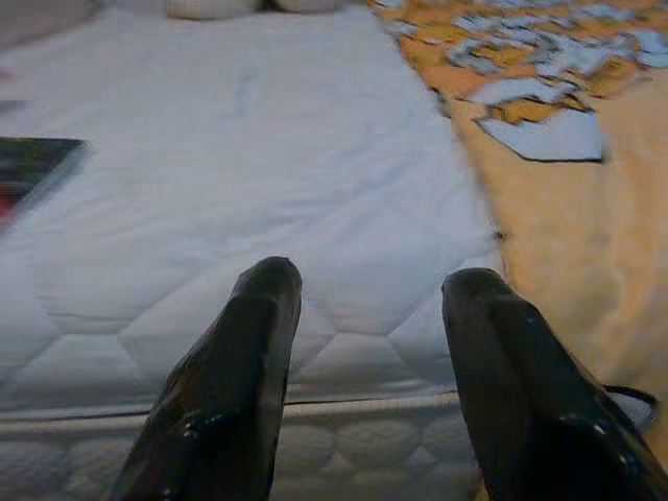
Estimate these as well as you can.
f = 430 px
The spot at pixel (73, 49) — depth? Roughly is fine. 847 millimeters.
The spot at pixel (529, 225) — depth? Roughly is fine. 331 millimeters.
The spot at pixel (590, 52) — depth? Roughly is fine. 670 millimeters.
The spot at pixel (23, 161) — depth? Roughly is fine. 419 millimeters.
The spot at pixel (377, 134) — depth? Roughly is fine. 476 millimeters.
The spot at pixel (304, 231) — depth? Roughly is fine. 346 millimeters.
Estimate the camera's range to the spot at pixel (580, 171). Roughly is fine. 372 millimeters.
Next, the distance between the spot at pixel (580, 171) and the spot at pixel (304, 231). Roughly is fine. 246 millimeters.
